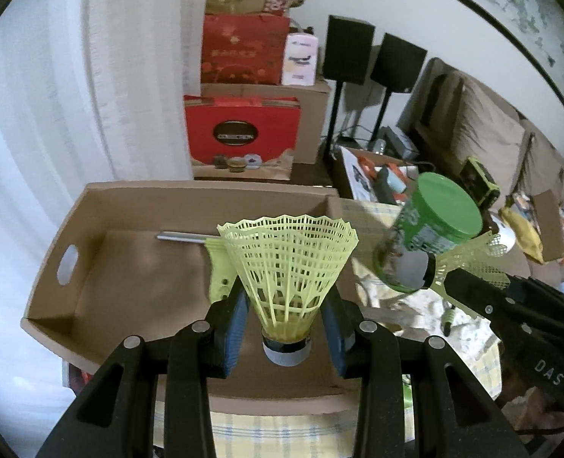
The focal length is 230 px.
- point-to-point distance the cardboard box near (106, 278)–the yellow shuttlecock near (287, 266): 0.307 metres.
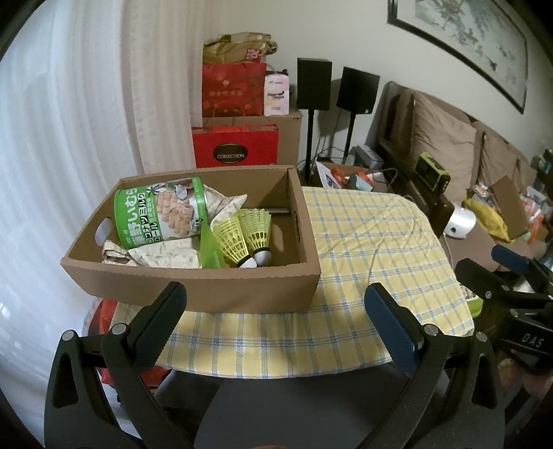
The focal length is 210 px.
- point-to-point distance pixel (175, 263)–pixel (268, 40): 0.794 metres.
